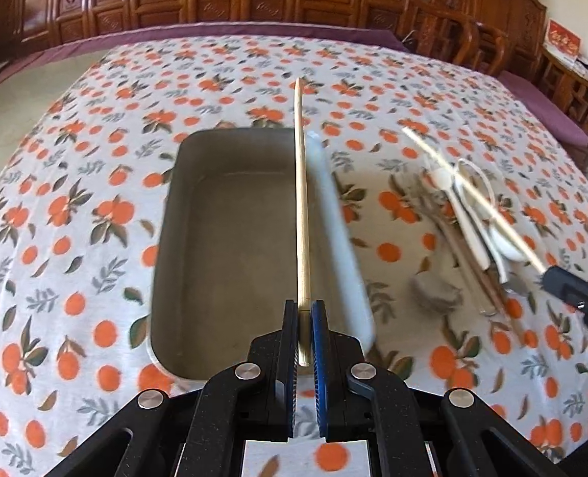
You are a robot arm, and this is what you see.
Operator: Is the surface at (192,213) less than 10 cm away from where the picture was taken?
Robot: no
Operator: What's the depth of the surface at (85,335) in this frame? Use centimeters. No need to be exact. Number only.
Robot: 19
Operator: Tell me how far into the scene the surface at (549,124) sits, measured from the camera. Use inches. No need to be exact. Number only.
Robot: 31
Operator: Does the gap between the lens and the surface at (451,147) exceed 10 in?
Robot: yes
